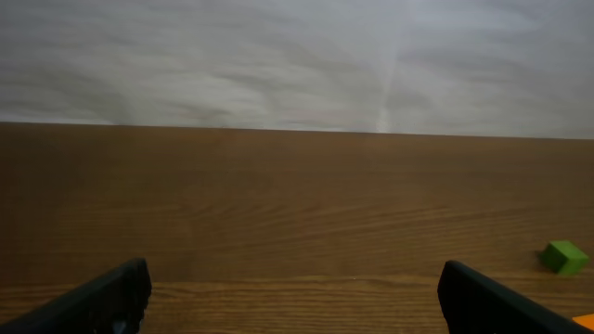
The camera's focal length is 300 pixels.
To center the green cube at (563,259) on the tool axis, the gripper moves 294 mm to the right and 167 mm down.
